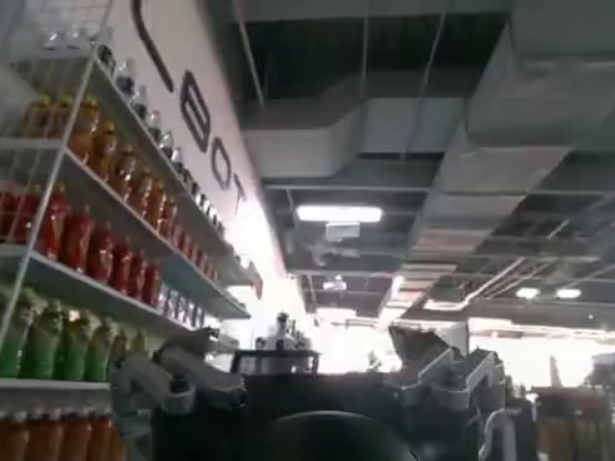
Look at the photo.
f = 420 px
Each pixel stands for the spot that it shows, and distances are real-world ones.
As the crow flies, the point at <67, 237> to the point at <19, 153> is 186 mm.
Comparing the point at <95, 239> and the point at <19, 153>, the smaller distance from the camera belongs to the point at <19, 153>.
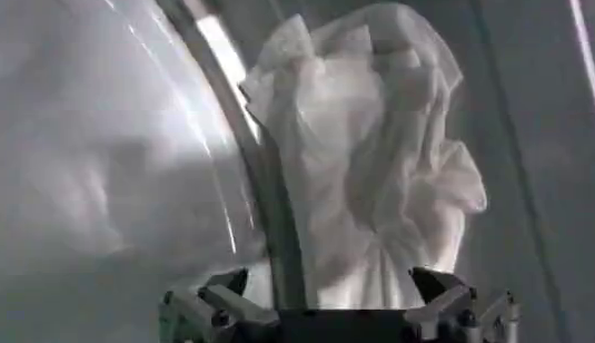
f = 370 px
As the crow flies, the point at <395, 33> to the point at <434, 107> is 64 mm.
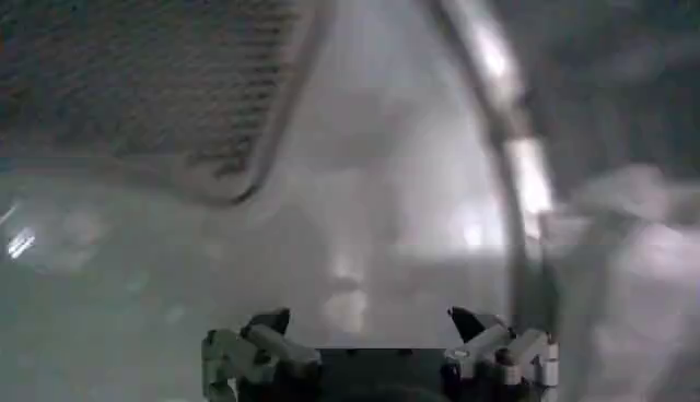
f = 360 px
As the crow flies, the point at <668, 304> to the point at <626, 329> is 25 mm.
